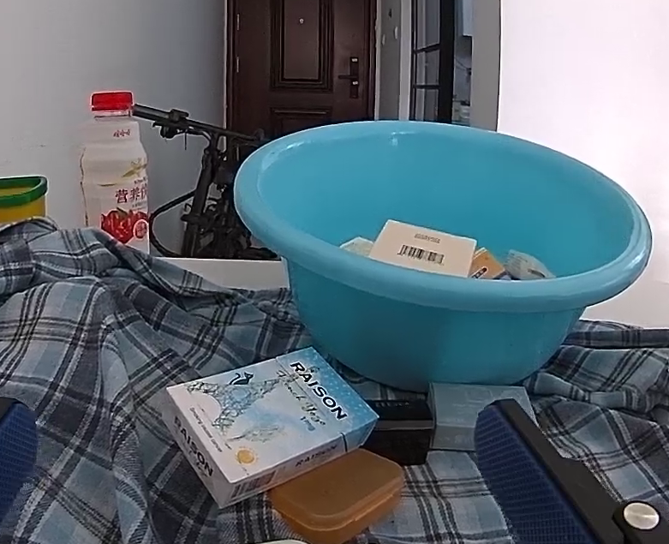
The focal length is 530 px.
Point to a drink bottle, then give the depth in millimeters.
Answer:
(111, 167), 436 millimeters

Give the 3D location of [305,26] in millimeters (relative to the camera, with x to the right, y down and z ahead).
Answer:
(-191, -1973, 3929)

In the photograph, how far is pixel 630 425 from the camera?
28.6cm

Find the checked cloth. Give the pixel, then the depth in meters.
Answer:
(19, 355), 0.255 meters

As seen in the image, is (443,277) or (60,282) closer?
(443,277)

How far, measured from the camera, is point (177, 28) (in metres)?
2.35

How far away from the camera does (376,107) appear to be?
4154mm

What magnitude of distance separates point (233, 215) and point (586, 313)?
1.58 m

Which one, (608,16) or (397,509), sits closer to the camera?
(397,509)

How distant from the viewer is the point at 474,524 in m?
0.23

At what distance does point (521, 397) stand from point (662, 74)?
1.82m

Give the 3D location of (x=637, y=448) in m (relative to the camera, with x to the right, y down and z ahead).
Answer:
(0.194, 0.110, 0.279)

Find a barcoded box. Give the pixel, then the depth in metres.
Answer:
(424, 251), 0.304 metres

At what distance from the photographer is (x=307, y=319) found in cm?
36.5

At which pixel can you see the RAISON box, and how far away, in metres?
(271, 437), 0.218 metres

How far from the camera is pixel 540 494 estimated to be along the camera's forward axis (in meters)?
0.08

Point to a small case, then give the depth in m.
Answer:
[338, 497], 0.218 m

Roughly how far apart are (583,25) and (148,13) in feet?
5.41

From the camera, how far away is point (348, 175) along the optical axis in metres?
0.48

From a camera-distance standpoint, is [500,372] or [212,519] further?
[500,372]

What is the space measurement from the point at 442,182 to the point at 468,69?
87.18 inches

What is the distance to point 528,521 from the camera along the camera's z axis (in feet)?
0.28
